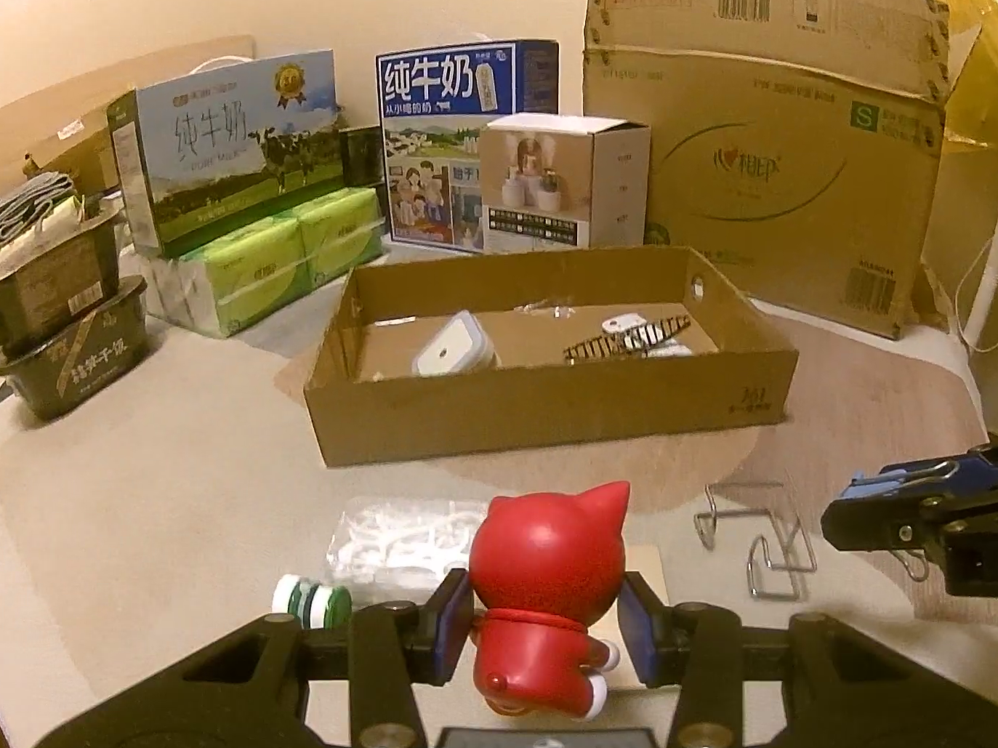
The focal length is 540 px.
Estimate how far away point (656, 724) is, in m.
0.215
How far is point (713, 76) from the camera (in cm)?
43.5
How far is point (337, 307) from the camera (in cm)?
38.6
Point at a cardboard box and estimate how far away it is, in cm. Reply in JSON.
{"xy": [370, 411], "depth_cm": 31.7}
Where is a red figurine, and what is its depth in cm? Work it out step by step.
Pixel: (547, 559)
Opposite edges: (477, 593), (613, 601)
Apparent size = sqrt((613 - 477)^2 + (601 - 593)^2) = 136 px
Physical size ≈ 3.6 cm
Depth = focal length * physical size / apparent size = 540 * 3.6 / 136 = 14.3 cm
